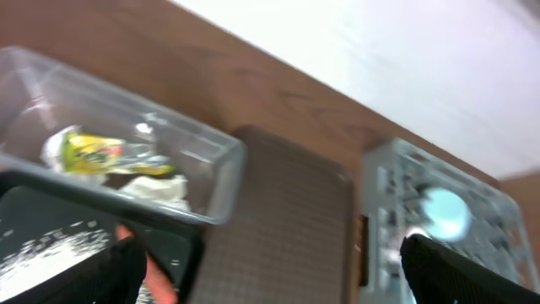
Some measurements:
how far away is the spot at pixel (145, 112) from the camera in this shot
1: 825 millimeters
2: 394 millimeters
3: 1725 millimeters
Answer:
2
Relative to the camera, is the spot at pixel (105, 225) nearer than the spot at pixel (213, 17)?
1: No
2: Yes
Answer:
2
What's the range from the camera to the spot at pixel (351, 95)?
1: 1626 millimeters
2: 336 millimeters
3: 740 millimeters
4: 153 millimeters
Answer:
3
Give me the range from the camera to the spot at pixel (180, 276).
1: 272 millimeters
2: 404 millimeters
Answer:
2
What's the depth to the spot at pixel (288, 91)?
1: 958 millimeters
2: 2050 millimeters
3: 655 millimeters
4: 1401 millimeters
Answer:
3
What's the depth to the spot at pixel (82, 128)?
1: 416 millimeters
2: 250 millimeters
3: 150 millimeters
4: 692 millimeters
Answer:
1
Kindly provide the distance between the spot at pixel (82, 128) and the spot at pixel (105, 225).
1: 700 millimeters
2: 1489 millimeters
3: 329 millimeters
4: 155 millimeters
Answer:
4
